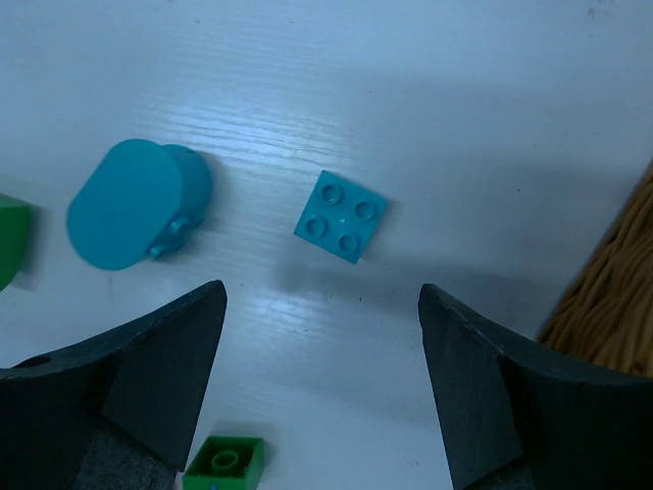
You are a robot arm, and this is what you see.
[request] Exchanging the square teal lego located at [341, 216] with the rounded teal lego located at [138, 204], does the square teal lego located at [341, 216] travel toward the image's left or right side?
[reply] left
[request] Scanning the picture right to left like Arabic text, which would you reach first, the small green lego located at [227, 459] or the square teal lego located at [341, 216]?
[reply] the square teal lego
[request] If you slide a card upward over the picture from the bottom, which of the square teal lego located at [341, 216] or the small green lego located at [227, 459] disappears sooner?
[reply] the small green lego
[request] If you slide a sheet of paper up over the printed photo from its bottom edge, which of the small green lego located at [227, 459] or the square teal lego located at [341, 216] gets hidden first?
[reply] the small green lego
